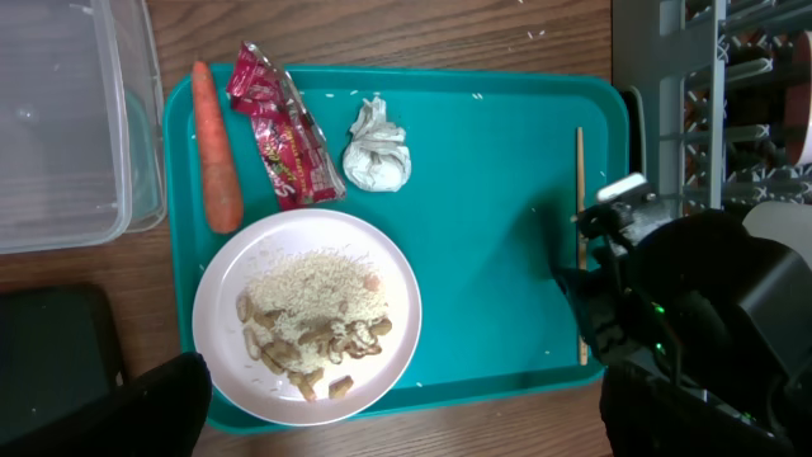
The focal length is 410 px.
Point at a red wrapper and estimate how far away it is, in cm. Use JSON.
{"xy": [263, 93], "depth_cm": 29.7}
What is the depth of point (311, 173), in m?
0.33
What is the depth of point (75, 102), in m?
0.31
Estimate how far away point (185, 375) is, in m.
0.09
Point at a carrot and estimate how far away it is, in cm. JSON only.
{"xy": [218, 173], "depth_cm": 30.9}
